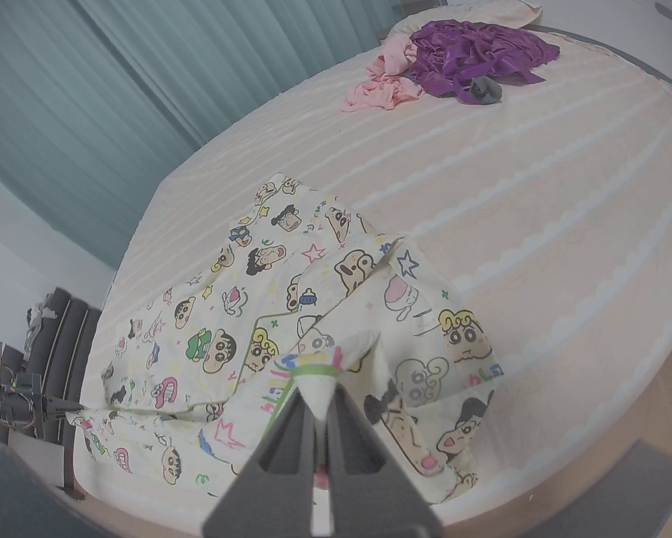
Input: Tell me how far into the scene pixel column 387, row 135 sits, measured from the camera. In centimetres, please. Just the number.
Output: 36.0
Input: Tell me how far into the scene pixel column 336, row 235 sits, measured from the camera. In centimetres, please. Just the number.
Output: 26.2
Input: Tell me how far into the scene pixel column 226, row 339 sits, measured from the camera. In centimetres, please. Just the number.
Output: 24.6
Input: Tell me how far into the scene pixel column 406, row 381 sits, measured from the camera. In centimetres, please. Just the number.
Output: 16.1
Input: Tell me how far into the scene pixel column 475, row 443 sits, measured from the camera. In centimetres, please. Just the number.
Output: 12.2
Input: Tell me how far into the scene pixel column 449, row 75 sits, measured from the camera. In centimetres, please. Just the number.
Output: 34.1
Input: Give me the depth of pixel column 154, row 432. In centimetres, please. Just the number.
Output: 18.6
